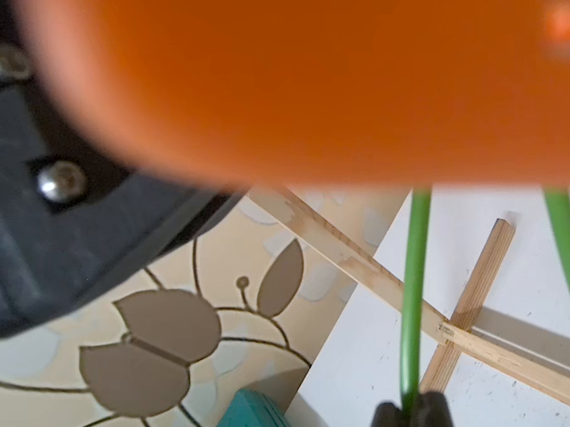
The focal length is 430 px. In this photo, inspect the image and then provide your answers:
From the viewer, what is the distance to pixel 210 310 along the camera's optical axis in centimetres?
63.3

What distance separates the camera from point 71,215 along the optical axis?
9.2cm

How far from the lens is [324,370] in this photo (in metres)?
0.605

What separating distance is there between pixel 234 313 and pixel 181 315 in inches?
2.66

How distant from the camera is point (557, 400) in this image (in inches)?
12.52

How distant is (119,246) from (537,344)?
0.387 metres

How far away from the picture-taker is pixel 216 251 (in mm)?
625

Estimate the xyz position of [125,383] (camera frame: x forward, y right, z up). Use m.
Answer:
(0.613, -0.181, -0.193)

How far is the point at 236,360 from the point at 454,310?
0.341m

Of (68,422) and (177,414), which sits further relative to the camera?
(177,414)

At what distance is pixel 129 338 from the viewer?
606 millimetres

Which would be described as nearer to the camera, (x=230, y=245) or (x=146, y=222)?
(x=146, y=222)

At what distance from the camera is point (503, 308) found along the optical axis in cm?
40.7

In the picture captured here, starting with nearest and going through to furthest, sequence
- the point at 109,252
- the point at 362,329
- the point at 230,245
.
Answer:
the point at 109,252, the point at 362,329, the point at 230,245

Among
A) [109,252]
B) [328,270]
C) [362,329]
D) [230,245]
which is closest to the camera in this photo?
[109,252]

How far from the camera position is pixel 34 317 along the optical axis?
9.4cm

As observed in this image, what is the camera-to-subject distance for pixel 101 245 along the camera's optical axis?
0.093 m

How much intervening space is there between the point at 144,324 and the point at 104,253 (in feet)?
1.789

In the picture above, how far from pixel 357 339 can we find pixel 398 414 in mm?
513

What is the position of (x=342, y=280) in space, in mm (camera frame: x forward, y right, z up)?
(698, 100, -101)

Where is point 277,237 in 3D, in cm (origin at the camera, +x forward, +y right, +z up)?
(65.0, -0.3, -3.2)

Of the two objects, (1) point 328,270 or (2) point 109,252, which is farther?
(1) point 328,270
